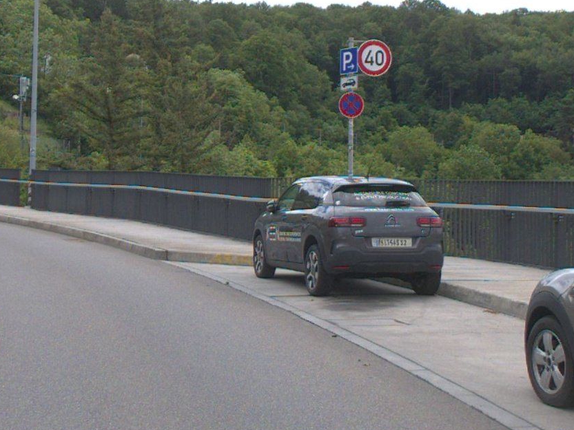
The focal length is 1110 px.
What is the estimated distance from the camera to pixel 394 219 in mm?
14063

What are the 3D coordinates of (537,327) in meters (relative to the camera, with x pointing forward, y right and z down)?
(8.07, 1.77, 0.76)

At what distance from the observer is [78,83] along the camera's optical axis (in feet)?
167

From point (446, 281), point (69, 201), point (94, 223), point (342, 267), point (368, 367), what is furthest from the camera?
point (69, 201)

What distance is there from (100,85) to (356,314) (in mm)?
39089

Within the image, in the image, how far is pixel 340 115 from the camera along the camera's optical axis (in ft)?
61.9

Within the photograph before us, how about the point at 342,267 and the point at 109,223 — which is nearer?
the point at 342,267

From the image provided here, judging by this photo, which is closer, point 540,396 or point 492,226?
point 540,396

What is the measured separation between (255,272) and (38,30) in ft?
78.9

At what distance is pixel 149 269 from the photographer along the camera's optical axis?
17.6m

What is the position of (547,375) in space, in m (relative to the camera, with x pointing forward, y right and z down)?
(7.89, 1.79, 1.06)

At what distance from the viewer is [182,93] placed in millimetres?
40538

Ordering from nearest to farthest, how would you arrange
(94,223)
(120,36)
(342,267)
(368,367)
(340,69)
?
(368,367) → (342,267) → (340,69) → (94,223) → (120,36)

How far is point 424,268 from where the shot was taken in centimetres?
1443

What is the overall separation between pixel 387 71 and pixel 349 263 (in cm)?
810

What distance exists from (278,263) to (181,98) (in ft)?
81.0

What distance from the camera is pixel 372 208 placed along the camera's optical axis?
1404 cm

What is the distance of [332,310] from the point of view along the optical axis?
12.8 meters

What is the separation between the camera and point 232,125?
4818 centimetres

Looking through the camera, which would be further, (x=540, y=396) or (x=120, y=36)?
(x=120, y=36)

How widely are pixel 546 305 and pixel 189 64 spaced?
33.6 meters

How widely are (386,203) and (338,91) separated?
507 cm

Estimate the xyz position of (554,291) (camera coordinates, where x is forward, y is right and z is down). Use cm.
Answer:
(784, 183, 50)
